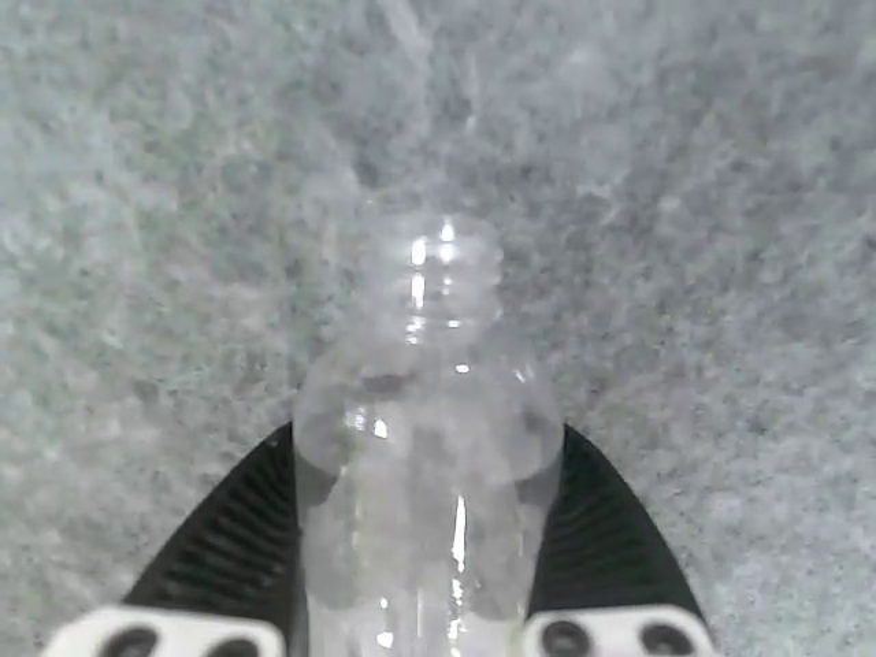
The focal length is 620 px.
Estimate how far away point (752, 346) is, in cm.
11.8
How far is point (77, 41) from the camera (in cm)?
9.5
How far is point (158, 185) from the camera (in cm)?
10.2
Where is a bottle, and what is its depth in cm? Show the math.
Pixel: (430, 424)
Opposite edges: (296, 434), (561, 434)
Span in pixels = 561 - 296 = 265 px
True span ≈ 4.8 cm
Depth = focal length × true span / span in pixels = 620 × 4.8 / 265 = 11.2 cm
